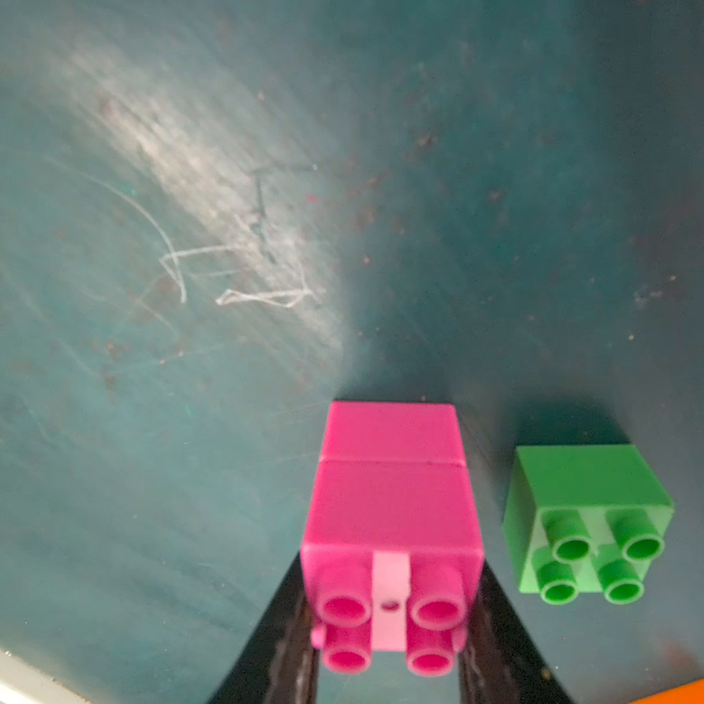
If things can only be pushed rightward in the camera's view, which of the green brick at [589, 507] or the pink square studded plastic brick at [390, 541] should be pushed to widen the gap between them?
the green brick
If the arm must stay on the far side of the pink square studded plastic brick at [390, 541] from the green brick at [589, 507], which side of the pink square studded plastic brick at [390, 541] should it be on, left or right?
left
